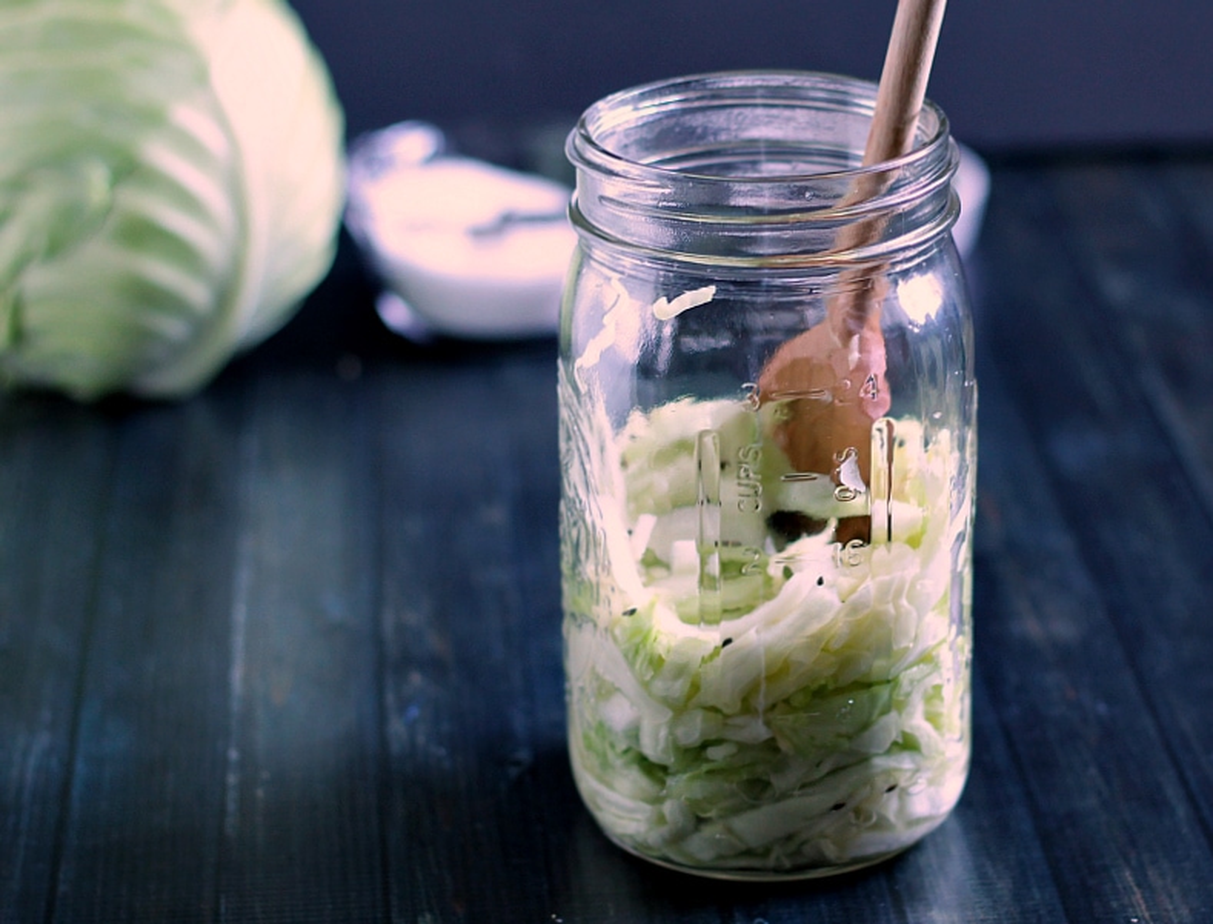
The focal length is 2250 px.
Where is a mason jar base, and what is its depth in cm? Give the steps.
Location: (763, 875)
Opposite edges: (603, 832), (910, 847)
Apparent span = √((910 − 603)² + (847 − 832)²) = 307 px
True span ≈ 7.1 cm
Depth = focal length × true span / apparent span = 2250 × 7.1 / 307 = 52.0 cm
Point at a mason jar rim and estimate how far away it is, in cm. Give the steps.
Location: (735, 94)
Opposite edges: (572, 131), (944, 116)
Apparent span = √((944 − 572)² + (131 − 116)²) = 372 px
True span ≈ 8.7 cm
Depth = focal length × true span / apparent span = 2250 × 8.7 / 372 = 52.6 cm
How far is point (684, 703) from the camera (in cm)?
50.2
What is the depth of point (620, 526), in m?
0.515
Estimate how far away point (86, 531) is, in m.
0.679
